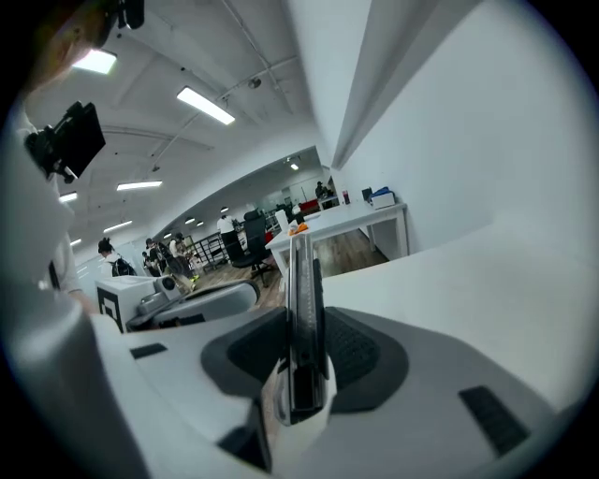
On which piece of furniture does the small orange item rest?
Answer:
The small orange item rests on the white table.
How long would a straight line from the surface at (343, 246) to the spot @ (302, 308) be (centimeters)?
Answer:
Estimated: 244 centimetres.
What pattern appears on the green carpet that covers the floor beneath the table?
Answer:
The floor beneath the table is not covered by a green carpet; it has a brown, wood-like surface.
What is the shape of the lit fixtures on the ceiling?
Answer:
Long and rectangular
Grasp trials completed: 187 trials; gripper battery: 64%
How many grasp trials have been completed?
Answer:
A total of 187 trials have been completed.
